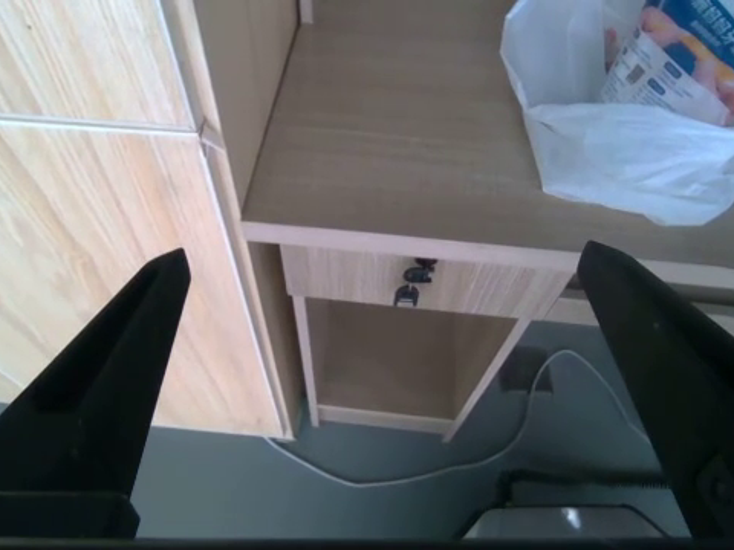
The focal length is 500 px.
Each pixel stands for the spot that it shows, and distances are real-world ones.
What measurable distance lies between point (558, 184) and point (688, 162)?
93 millimetres

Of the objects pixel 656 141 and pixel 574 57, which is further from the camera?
pixel 574 57

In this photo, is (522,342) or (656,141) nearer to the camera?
(656,141)

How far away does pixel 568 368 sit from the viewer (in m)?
1.121

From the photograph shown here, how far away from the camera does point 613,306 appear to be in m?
0.116

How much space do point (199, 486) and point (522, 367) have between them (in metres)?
0.700

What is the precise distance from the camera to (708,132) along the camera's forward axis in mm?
401

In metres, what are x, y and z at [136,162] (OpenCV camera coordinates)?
(-0.171, -0.083, 0.367)

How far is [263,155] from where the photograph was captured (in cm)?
48.2

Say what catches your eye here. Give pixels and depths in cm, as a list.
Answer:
- bag (626,122): 41.8 cm
- keyed drawer (424,291): 52.2 cm

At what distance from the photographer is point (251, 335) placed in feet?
1.923

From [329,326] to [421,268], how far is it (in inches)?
22.29

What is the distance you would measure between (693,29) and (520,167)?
16.1cm

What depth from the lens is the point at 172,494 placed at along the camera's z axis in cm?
93.0

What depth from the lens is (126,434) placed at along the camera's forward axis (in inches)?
3.64

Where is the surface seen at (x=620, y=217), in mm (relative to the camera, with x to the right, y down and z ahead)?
(219, -50, 463)

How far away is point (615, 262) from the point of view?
0.117 metres
